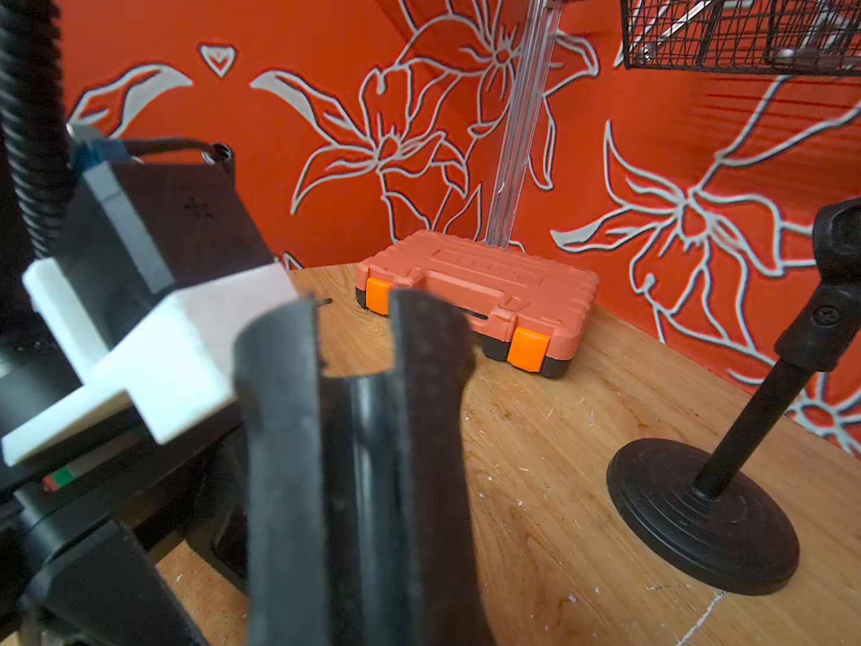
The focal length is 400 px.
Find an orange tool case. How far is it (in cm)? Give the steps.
Position in the image: (527, 298)
Opposite edges: (364, 260), (584, 329)
Apparent size = sqrt((584 - 364)^2 + (329 - 260)^2) = 231 px
Real size ≈ 26.6 cm
Distance from the camera = focal length * real size / apparent size = 400 * 26.6 / 231 = 46.1 cm
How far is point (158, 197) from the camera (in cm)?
7.4
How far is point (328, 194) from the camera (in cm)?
63.8
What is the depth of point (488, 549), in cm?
26.5
